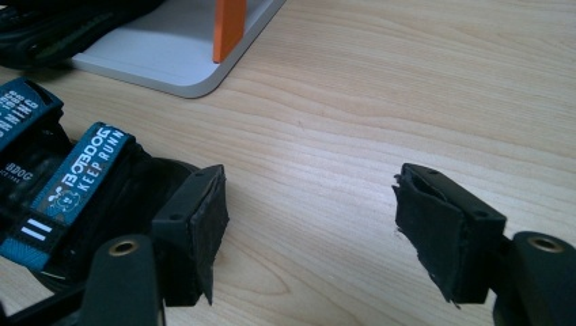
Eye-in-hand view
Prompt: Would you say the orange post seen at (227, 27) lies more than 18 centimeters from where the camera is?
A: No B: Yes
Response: B: Yes

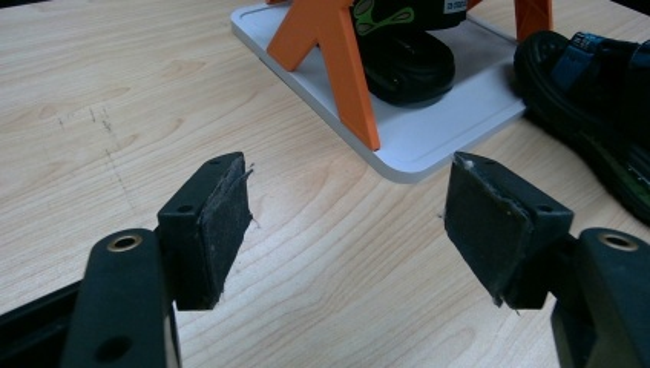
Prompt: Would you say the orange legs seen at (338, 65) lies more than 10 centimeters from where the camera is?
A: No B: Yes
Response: B: Yes

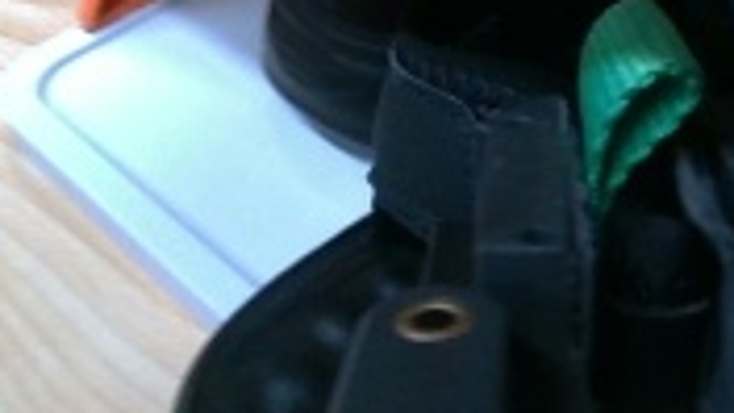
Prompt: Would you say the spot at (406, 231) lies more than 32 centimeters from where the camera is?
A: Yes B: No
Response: B: No

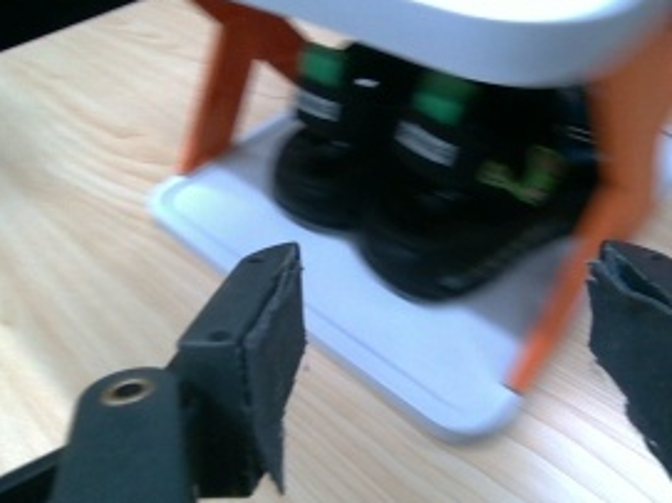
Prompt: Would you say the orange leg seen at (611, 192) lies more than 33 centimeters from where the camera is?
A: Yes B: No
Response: B: No

